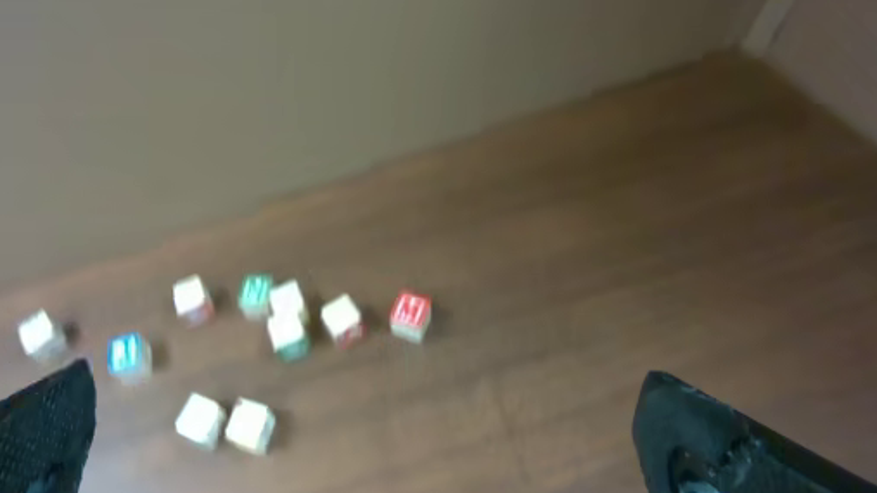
Query: How far is it, along the gripper's heading, from the fingertips to the flower cube at pixel 249,433? A rough figure will do.
Result: 275 millimetres
Query: Are my fingertips within 230 millimetres of the ladybug cube at pixel 410,315?
Result: No
Query: how far should the hand go to the side and up or down to be in front of the flower cube at pixel 249,433
A rough figure will do.
Result: 100 millimetres to the left; 312 millimetres down
